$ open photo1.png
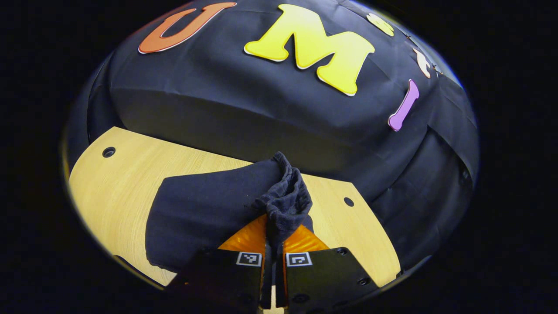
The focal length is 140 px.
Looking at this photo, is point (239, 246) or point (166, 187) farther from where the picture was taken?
The farther one is point (166, 187).
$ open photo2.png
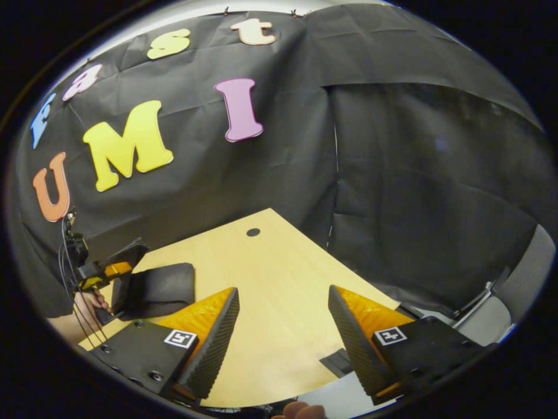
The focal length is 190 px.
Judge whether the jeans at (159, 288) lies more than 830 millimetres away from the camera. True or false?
False.
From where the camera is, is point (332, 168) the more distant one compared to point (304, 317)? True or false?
True.
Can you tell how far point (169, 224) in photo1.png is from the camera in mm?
Depth: 135 millimetres.
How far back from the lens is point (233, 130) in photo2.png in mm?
652 millimetres, roughly.
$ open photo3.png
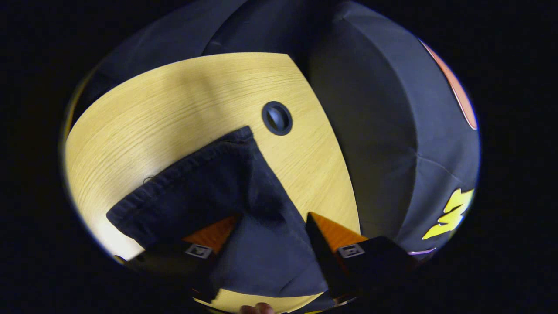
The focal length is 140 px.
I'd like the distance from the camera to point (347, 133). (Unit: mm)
Maybe 278 millimetres.
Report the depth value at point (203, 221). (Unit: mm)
I'd say 104 millimetres.
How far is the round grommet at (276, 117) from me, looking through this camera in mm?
Looks like 193 millimetres.
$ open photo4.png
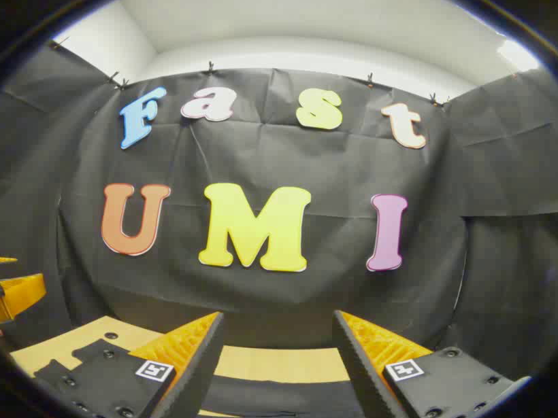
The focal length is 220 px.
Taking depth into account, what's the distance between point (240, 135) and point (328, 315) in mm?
Roughly 794 millimetres.
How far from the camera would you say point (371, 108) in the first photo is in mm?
It's about 369 millimetres away.
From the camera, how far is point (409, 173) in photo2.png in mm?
616 millimetres or so.
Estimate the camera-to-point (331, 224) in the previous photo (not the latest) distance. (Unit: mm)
Its depth is about 105 millimetres.
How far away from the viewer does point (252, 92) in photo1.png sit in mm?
301 millimetres or so.
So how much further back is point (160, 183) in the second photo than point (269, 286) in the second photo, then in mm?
The gap is 163 millimetres.
